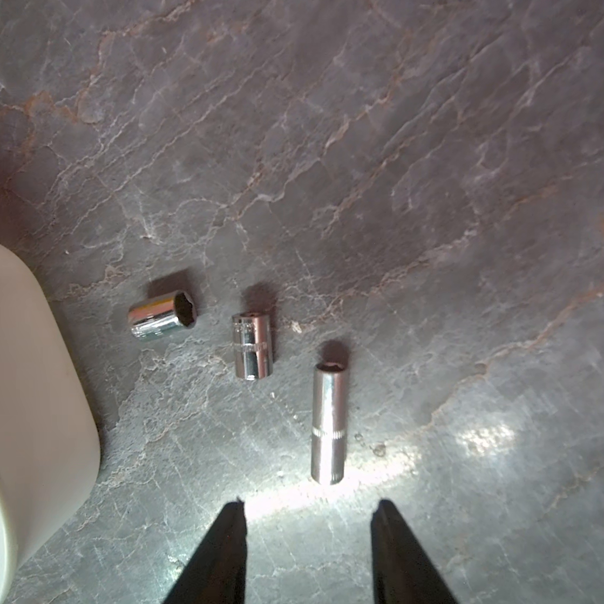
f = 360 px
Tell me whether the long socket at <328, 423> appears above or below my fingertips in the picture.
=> above
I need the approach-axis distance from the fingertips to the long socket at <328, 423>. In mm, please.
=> around 57mm
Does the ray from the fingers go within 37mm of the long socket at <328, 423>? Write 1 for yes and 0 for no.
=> 1
